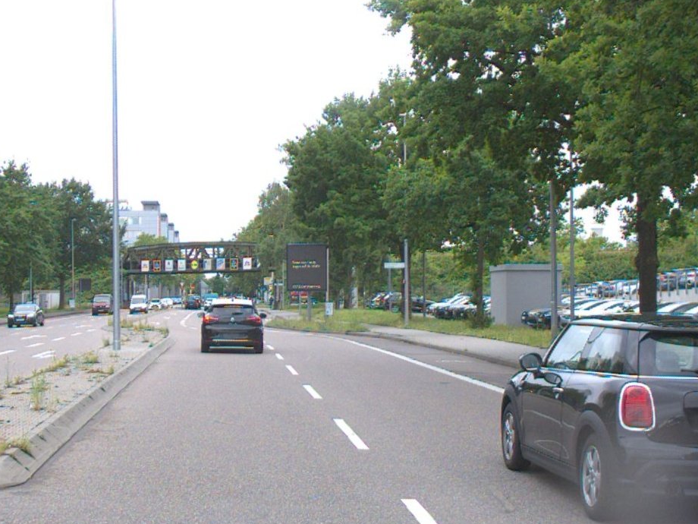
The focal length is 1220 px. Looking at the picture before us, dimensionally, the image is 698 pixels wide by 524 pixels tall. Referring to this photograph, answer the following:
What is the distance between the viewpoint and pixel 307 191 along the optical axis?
67.9 m

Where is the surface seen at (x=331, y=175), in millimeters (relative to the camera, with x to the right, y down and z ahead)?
(-1013, -4544, 68166)

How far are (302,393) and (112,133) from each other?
12.8 meters

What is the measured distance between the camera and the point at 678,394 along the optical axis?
807 centimetres

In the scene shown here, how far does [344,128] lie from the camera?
2685 inches

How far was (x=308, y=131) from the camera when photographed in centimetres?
6819

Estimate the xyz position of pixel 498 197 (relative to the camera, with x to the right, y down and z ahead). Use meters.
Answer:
(5.69, -2.33, 47.05)

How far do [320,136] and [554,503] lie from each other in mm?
62004

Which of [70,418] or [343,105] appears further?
[343,105]

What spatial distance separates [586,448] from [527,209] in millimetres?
39633

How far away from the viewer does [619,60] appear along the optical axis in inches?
737

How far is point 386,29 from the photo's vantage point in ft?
92.6

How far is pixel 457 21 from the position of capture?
2842 centimetres

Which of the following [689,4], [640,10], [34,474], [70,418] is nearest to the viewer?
[34,474]

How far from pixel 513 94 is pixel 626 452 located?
2063 centimetres

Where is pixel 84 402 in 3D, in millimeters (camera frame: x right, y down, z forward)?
(-3343, 1688, 15297)

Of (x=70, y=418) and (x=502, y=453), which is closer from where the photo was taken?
(x=502, y=453)

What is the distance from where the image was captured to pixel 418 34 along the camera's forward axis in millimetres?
28507

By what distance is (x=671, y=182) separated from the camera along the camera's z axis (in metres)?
24.0

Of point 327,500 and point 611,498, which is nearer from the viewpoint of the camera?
point 611,498

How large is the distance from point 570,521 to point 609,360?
1123mm

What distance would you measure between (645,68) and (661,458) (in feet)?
39.7

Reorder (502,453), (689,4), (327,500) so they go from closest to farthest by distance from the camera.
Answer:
(327,500)
(502,453)
(689,4)
